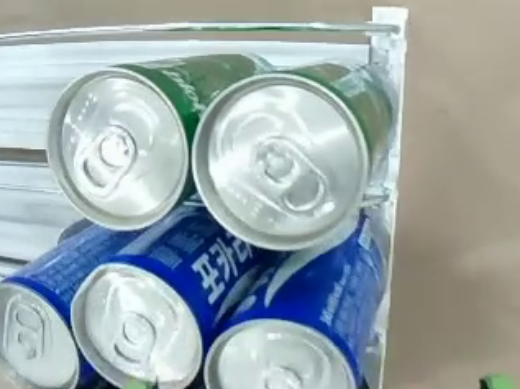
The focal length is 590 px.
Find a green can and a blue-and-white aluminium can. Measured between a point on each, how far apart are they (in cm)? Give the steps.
Green can: pixel (125, 120), depth ≈ 17.5 cm
Blue-and-white aluminium can: pixel (150, 307), depth ≈ 19.5 cm
Gap across the image ≈ 6.2 cm
Depth gap = 19.5 - 17.5 = 2.0 cm
Total distance = sqrt(gap across the image^2 + depth gap^2) = sqrt(6.2^2 + 2.0^2) = 6.5 cm
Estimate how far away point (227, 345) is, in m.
0.190
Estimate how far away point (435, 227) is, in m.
0.314
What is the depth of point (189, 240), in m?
0.214
